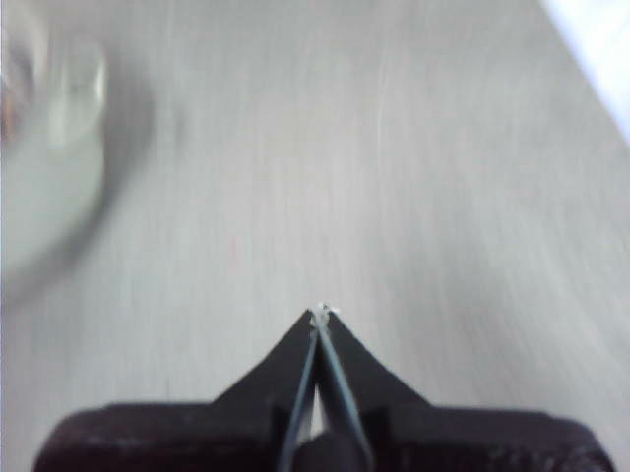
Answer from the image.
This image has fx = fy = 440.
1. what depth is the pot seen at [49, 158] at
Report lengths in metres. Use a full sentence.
The pot seen at [49, 158] lies at roughly 0.346 meters from the camera.
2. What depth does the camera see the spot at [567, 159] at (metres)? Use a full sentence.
Relative to the camera, the spot at [567, 159] sits at a depth of 0.514 meters.
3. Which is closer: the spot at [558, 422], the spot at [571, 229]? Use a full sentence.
Between the spot at [558, 422] and the spot at [571, 229], the one that comes first in depth is the spot at [558, 422].
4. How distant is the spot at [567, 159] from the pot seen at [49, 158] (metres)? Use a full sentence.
The distance of the pot seen at [49, 158] from the spot at [567, 159] is about 0.522 meters.
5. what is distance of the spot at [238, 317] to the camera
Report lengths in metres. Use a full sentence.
The picture puts the spot at [238, 317] at a depth of 0.391 meters.
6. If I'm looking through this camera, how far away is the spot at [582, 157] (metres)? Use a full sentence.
The distance between the lens and the spot at [582, 157] is 0.518 meters.
